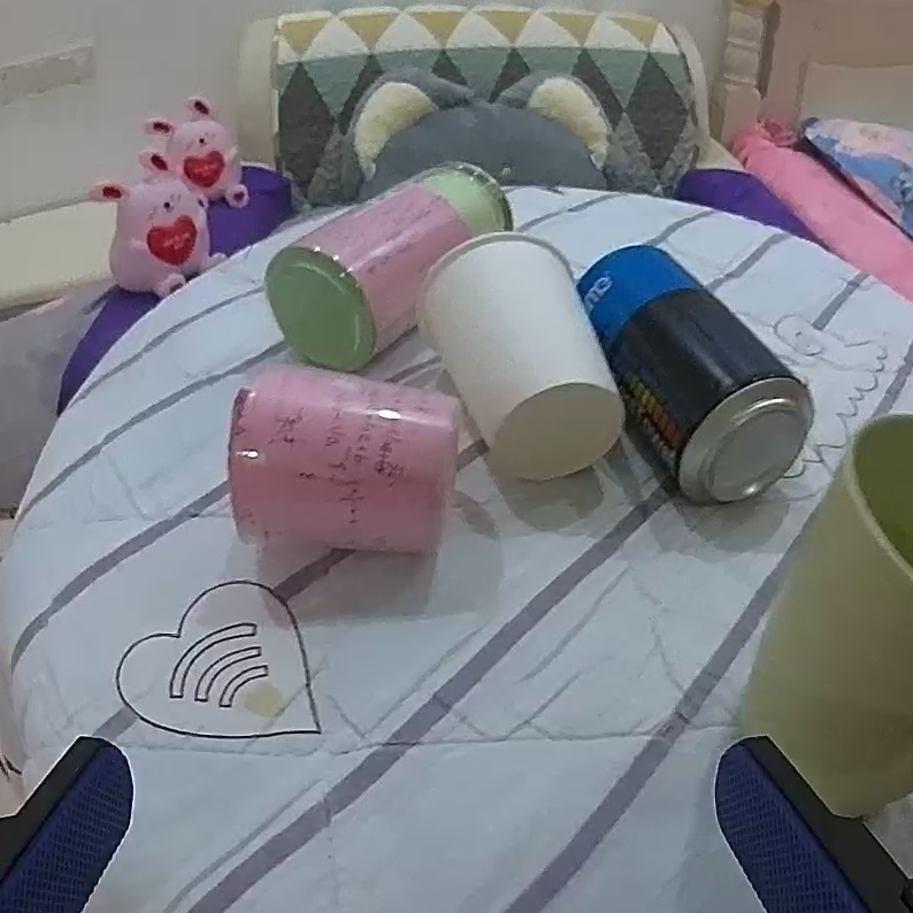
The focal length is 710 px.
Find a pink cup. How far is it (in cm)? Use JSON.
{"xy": [335, 461], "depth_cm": 21.3}
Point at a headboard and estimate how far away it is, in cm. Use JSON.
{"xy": [897, 35], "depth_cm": 84.2}
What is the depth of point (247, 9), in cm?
93.8
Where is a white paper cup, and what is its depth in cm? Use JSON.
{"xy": [507, 325], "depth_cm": 25.5}
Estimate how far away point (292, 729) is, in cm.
20.4
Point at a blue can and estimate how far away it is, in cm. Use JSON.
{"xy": [719, 408], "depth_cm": 23.0}
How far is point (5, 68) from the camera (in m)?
0.96
